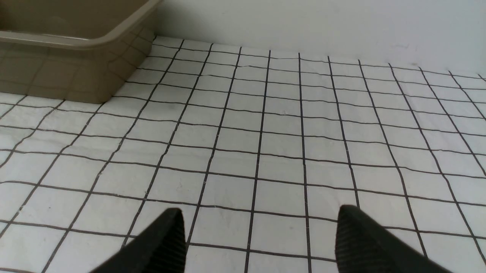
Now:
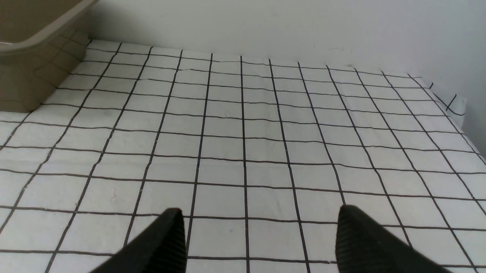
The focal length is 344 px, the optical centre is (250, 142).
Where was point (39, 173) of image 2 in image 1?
[112, 161]
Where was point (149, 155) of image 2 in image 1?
[211, 149]
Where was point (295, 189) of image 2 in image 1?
[357, 190]
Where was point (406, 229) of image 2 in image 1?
[478, 240]
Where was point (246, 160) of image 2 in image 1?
[305, 159]
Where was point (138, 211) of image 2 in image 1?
[202, 202]
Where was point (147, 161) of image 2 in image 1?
[209, 154]
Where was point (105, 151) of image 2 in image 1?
[171, 143]
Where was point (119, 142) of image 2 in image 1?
[183, 135]
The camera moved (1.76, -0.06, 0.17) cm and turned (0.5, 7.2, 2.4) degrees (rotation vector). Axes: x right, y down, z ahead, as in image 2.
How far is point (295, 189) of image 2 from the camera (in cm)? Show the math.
In image 1: (357, 190)
Lens distortion: small
With the camera's turn undone = (357, 190) rotated by (-0.5, -7.2, -2.4) degrees = (313, 188)
Shift in x = 313 - 295 = 18 px
Pixels from centre = 313 - 250 = 63 px
Depth = (focal length * move right - pixels from centre * move ahead) / shift = (344 * 1.76 - 63 * 0.17) / 18 = (605.44 - 10.71) / 18 = 594.73 / 18 = 33.0 cm
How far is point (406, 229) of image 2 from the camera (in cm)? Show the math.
In image 1: (478, 240)
Lens distortion: small
With the camera's turn undone = (478, 240) rotated by (-0.5, -7.2, -2.4) degrees = (424, 228)
Shift in x = 424 - 406 = 18 px
Pixels from centre = 424 - 250 = 174 px
Depth = (focal length * move right - pixels from centre * move ahead) / shift = (344 * 1.76 - 174 * 0.17) / 18 = (605.44 - 29.58) / 18 = 575.86 / 18 = 32.0 cm
